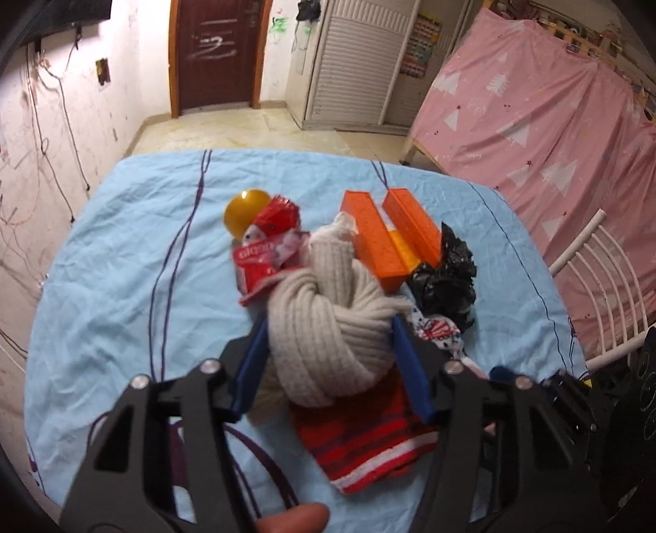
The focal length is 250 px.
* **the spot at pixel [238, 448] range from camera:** 10.1cm.
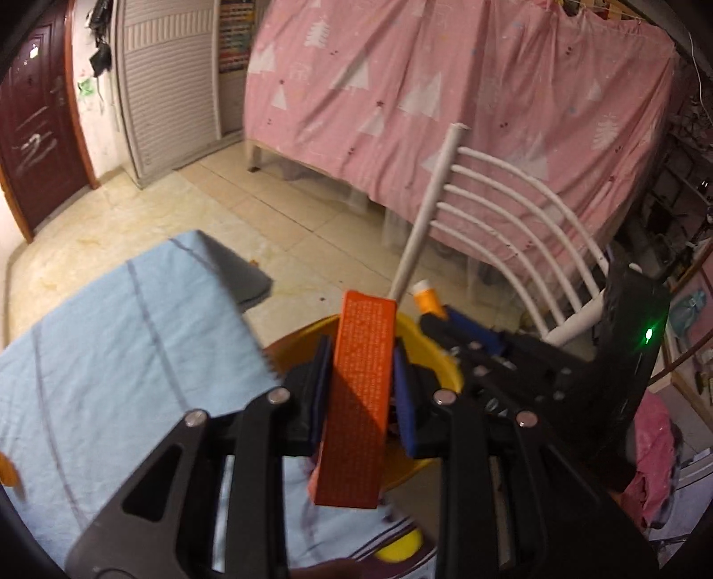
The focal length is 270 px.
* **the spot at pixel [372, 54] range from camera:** 90.1cm.
